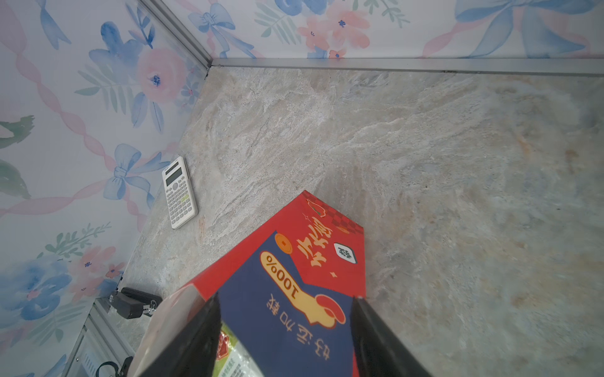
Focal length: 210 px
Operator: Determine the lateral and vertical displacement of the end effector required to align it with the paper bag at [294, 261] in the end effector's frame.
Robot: Right: 0.9 centimetres; down: 4.2 centimetres.
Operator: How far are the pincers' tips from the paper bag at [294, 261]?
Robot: Roughly 8.1 centimetres.
